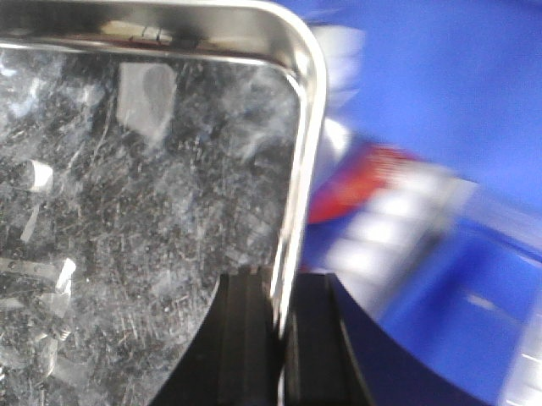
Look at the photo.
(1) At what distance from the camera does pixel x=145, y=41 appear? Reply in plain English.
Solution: About 17.9 centimeters.
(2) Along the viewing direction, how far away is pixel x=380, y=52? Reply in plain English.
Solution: Roughly 31.7 centimeters from the viewpoint.
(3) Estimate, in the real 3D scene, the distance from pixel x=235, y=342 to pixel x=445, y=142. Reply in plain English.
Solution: It comes to 28.6 centimeters.
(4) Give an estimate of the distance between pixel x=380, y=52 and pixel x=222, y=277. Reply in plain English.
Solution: About 26.0 centimeters.
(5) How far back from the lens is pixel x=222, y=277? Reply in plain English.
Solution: Pixel x=222, y=277 sits about 10.9 centimeters away.
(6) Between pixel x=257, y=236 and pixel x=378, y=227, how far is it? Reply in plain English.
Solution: Best guess: 21.2 centimeters.
